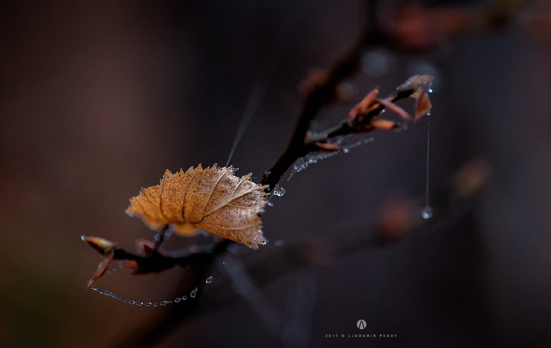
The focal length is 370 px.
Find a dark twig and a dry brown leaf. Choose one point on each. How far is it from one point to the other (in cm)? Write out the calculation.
Dark twig: pixel (315, 107), depth ~ 6.7 cm
Dry brown leaf: pixel (205, 204), depth ~ 6.4 cm
Difference across the image ~ 2.6 cm
Depth difference = 6.7 - 6.4 = 0.3 cm
Straight-line distance = sqrt(difference across the image**2 + depth difference**2) = sqrt(2.6**2 + 0.3**2) = 2.6 cm
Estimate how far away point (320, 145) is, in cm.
6.2
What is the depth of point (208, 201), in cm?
6.4
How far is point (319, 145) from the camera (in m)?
0.062
